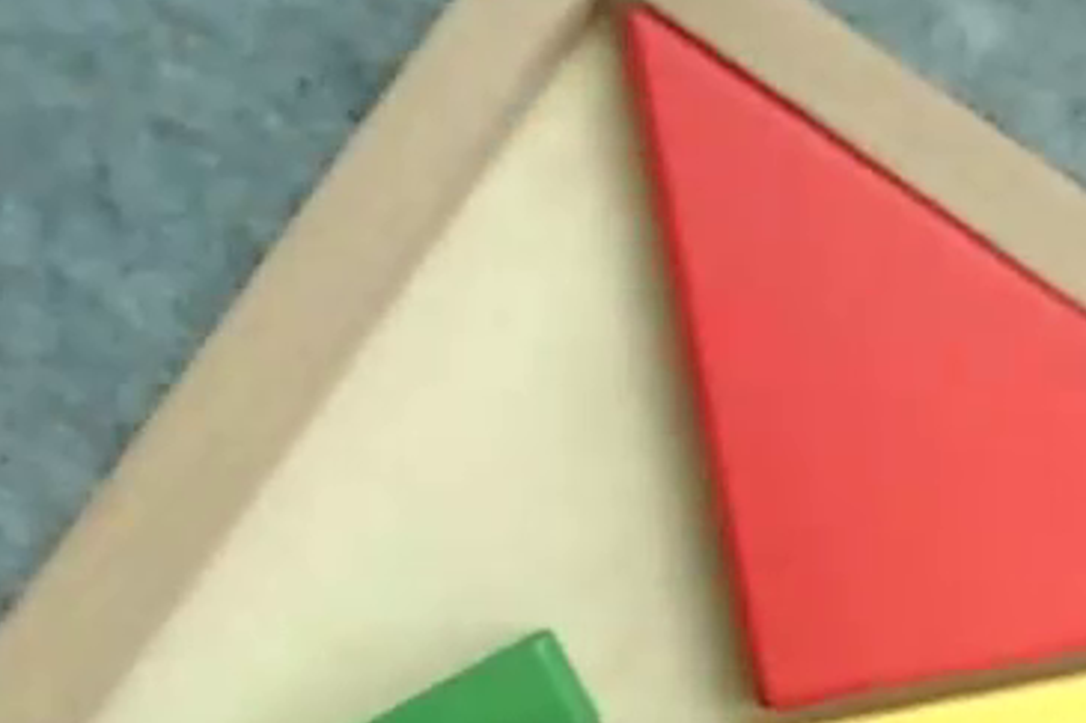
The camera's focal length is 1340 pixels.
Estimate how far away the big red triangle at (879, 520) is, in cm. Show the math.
Actual size ≈ 4.7 cm
Edge pixels: (761, 691), (1043, 285)
Size in pixels = √((1043 - 761)² + (691 - 285)²) = 494 px
Depth = focal length × actual size / size in pixels = 1340 × 4.7 / 494 = 12.7 cm
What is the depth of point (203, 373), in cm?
12.2
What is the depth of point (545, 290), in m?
0.128
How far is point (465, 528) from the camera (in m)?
0.127
